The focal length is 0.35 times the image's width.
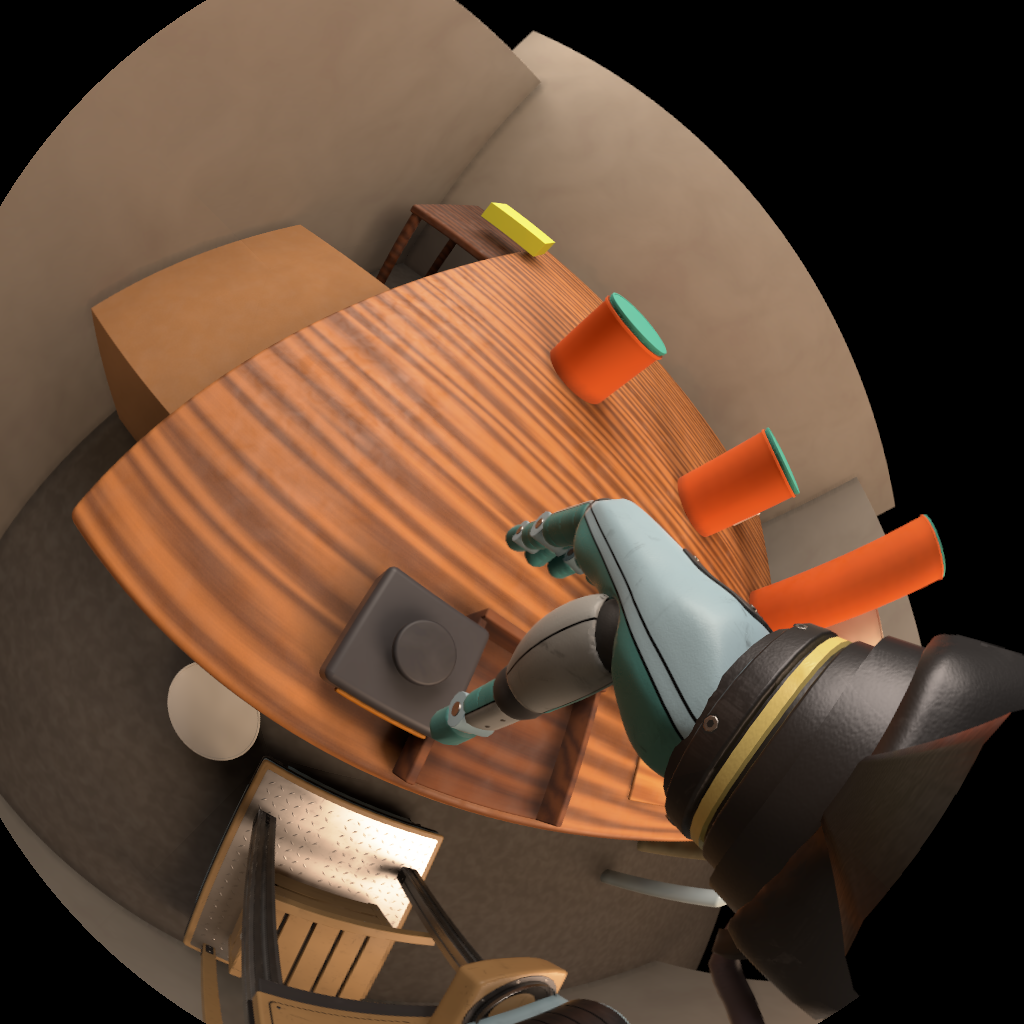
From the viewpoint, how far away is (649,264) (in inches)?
62.63

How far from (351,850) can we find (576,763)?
0.75 metres

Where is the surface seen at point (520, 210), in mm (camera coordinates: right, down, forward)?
(50, -1757, 1579)

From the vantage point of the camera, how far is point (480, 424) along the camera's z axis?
66.0 centimetres

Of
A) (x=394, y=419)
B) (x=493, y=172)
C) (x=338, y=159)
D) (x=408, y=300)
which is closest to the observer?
(x=394, y=419)

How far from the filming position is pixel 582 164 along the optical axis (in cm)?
127.6

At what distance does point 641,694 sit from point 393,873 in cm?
114.8

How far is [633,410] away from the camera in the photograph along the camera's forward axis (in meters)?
1.18

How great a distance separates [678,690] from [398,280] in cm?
249.6

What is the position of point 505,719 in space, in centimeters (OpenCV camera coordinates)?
(-0.2, 7.7, 11.9)

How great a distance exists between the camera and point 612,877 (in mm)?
1005

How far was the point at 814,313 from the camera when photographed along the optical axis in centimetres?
134.0

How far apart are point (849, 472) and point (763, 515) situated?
831 millimetres

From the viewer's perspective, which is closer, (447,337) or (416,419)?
(416,419)

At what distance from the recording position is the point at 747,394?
1.88 meters

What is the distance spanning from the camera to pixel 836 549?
1741 mm

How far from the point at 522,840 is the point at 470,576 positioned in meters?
1.28

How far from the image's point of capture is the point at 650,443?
45.17 inches

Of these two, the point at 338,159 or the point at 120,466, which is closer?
the point at 120,466

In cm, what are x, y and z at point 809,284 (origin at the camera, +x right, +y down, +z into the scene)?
(169.0, -129.2, 124.4)

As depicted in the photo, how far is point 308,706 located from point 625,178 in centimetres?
237.0

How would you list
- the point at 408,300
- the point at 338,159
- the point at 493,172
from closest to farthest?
the point at 408,300
the point at 338,159
the point at 493,172

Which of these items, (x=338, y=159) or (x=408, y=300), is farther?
(x=338, y=159)
